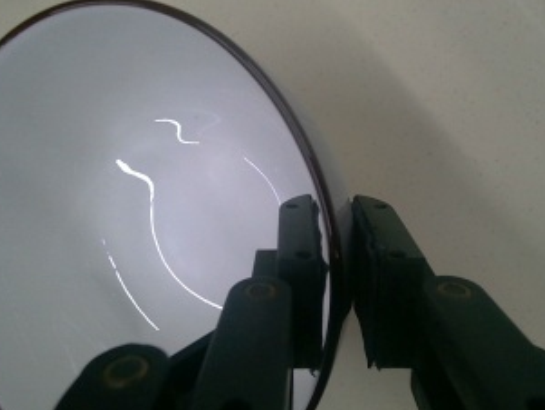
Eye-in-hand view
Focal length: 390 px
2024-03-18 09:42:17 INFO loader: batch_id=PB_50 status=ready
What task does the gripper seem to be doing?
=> It seems to be grasping a dish by its rim.
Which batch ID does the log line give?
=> PB_50
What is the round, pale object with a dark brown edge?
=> It looks like a bowl.
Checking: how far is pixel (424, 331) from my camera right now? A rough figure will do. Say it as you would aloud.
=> seven centimetres
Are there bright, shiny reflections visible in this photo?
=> Yes, there are bright, shiny reflections.
